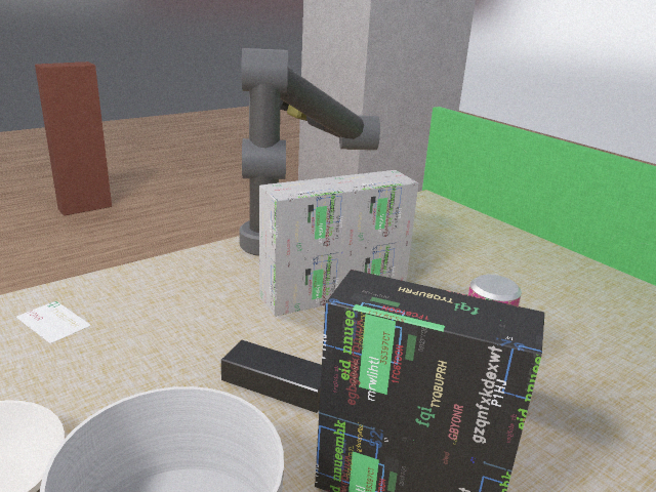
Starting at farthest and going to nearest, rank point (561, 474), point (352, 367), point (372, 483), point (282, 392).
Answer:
point (282, 392) → point (561, 474) → point (372, 483) → point (352, 367)

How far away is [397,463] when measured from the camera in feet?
1.582

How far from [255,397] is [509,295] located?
292 millimetres

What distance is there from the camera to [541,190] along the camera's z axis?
1.042m

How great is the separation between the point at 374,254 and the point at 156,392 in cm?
40.0

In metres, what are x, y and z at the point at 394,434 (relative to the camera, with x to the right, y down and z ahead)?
(0.054, 0.152, 0.471)

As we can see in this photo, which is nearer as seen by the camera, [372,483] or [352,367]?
[352,367]

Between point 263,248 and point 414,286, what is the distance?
1.130ft

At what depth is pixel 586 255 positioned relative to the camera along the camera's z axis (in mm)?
1001

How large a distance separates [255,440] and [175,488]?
93 millimetres

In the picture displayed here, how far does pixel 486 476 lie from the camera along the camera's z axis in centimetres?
45.4

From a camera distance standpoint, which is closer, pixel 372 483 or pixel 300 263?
pixel 372 483

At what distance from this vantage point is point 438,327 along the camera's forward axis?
1.378 feet

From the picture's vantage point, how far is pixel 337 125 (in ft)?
3.261

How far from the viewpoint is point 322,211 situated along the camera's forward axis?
2.447 ft

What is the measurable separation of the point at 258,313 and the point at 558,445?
398mm

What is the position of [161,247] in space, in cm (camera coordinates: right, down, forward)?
(-79.8, 0.7, 278.4)

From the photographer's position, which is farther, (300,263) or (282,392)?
(300,263)

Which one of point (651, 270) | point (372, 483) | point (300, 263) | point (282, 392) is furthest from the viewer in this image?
point (651, 270)

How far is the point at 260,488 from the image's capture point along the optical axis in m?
0.504

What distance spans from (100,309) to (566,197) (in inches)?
30.36

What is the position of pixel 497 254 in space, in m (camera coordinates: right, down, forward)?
(0.289, 0.015, 0.991)

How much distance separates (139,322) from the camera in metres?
0.753
